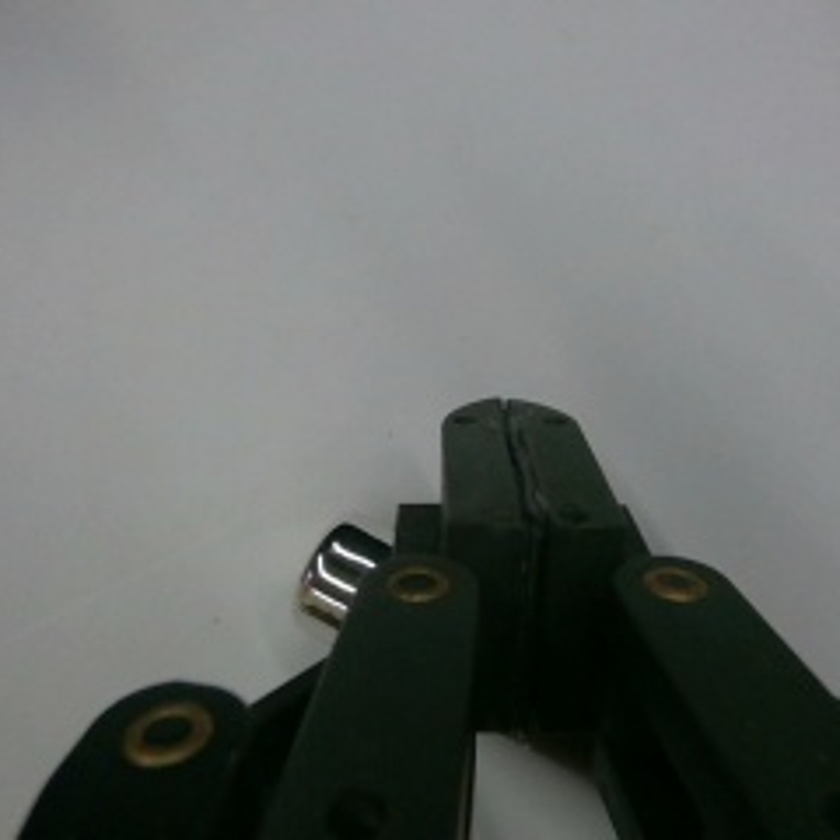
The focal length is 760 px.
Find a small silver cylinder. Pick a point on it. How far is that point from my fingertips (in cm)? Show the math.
Where the fingertips would meet: pixel (500, 463), depth ≈ 11.2 cm
Small silver cylinder: pixel (334, 575), depth ≈ 12.3 cm
Ahead = object depth - fingertip depth = 12.3 - 11.2 = 1.1 cm
Right of the fingertips ≈ -2.6 cm
Down from the fingertips ≈ 1.9 cm
Total distance = sqrt(ahead^2 + right^2 + down^2) = sqrt(1.1^2 + (-2.6)^2 + 1.9^2) = 3.4 cm
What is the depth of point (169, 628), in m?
0.124
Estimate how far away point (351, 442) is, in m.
0.135
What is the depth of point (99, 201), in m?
0.161
